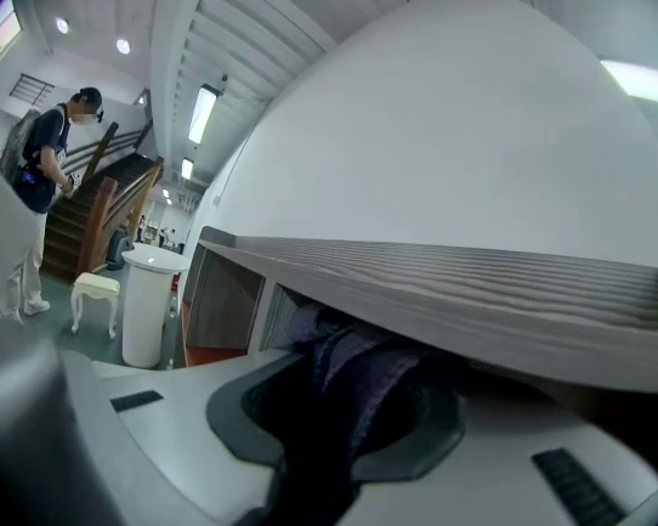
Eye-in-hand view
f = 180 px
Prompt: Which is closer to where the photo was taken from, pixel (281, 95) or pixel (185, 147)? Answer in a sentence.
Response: In this photo, of pixel (281, 95) and pixel (185, 147), the one closer to the camera is pixel (281, 95).

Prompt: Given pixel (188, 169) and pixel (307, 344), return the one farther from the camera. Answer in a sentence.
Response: Measured from the camera, the farther of pixel (188, 169) and pixel (307, 344) is pixel (188, 169).

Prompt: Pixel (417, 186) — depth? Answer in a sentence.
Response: Pixel (417, 186) lies at roughly 0.20 m from the camera.

